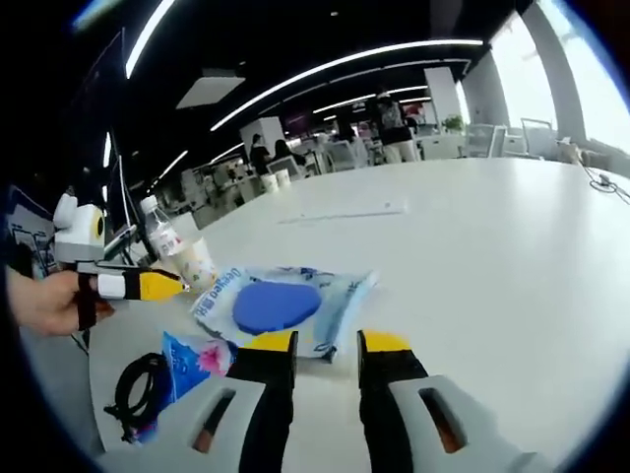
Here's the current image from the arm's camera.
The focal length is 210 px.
Prompt: Tell me whether the surface at (323, 257) is closer to the camera than the surface at (353, 409). Yes or no?
Response: no

Prompt: Is the surface at (252, 313) nearer to the camera than the surface at (326, 208), or the other way round?
Response: the surface at (252, 313)

Prompt: is the surface at (349, 398) further away than 18cm from cam
Yes or no?
Response: no

Prompt: For my depth test, please say which of the surface at (443, 357) and the surface at (429, 118) is the farther object.
Response: the surface at (429, 118)

Prompt: Not the pixel distance, the real one: how far is the surface at (429, 118) from the surface at (326, 208)?
Response: around 564.8cm

